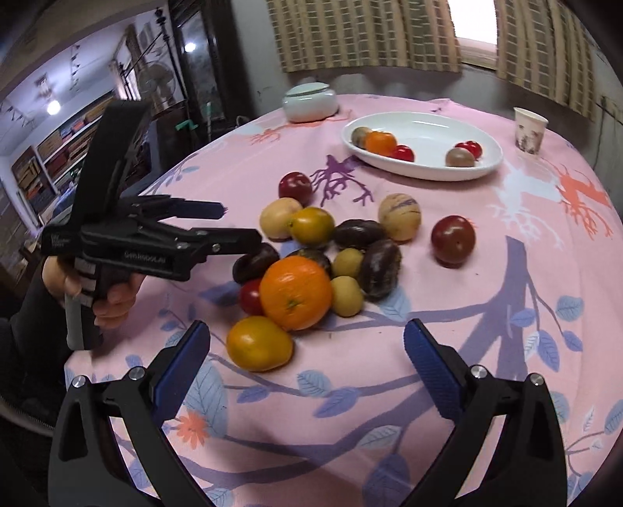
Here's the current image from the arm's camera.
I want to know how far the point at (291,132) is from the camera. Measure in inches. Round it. 18 in.
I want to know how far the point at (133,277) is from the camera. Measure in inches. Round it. 6 in.
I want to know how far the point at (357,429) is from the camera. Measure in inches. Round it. 4 in.
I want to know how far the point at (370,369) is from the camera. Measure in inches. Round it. 5 in.
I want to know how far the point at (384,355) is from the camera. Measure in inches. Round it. 6 in.
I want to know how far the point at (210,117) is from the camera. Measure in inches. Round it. 55 in.
